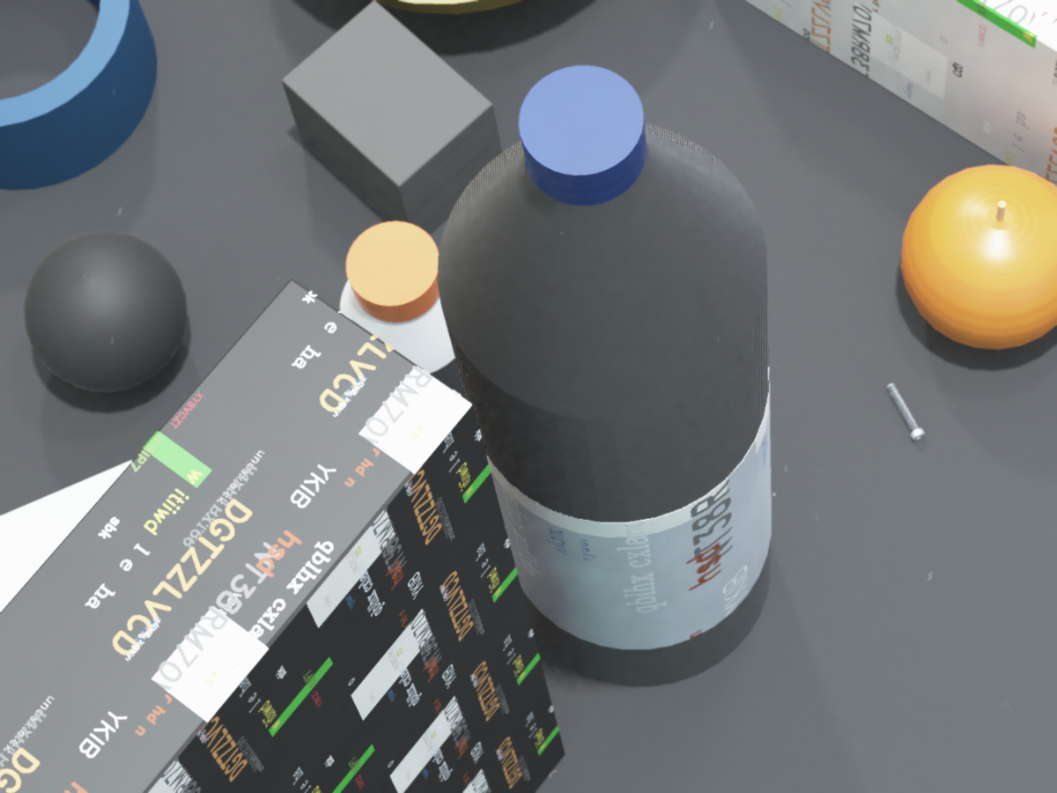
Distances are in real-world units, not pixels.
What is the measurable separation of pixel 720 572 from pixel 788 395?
13.0cm

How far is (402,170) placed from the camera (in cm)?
96.1

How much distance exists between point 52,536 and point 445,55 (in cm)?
24.1

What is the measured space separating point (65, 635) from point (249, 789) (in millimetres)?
69

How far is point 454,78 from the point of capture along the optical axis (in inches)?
38.36

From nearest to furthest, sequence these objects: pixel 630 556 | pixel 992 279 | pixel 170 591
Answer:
pixel 170 591 < pixel 630 556 < pixel 992 279

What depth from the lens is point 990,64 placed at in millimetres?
945

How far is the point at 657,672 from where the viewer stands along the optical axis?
3.005ft

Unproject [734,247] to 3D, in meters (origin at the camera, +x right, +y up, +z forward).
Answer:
(0.053, 0.039, 0.715)

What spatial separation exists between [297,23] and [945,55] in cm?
24.8

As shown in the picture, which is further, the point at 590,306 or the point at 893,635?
the point at 893,635

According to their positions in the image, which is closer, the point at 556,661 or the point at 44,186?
the point at 556,661

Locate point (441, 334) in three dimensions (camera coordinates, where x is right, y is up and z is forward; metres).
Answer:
(-0.028, 0.020, 0.903)

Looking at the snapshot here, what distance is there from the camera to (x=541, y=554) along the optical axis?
836 millimetres

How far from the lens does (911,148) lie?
1001 millimetres

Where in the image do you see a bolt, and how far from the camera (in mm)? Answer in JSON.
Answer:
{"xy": [905, 413], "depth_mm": 956}

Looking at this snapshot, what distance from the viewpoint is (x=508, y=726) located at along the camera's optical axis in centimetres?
84.2

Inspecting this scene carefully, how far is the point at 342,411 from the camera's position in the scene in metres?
0.652
